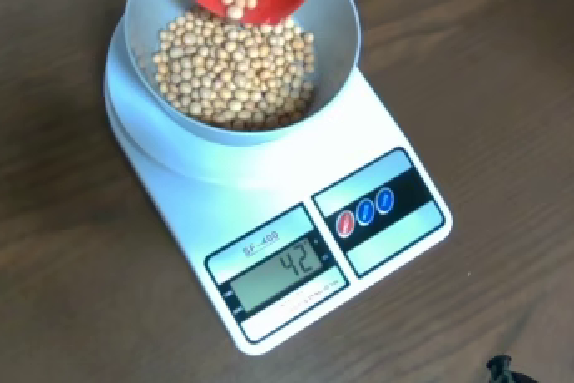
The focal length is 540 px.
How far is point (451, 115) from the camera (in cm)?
36.5
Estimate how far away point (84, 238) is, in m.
0.319
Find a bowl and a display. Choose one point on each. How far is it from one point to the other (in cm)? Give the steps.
Bowl: pixel (328, 17), depth ~ 30.0 cm
Display: pixel (295, 262), depth ~ 31.1 cm
Offset in the image plane ~ 13.8 cm
Depth offset = 31.1 - 30.0 = 1.1 cm
Total distance = sqrt(offset in the image plane**2 + depth offset**2) = sqrt(13.8**2 + 1.1**2) = 13.8 cm
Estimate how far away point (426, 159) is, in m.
0.355
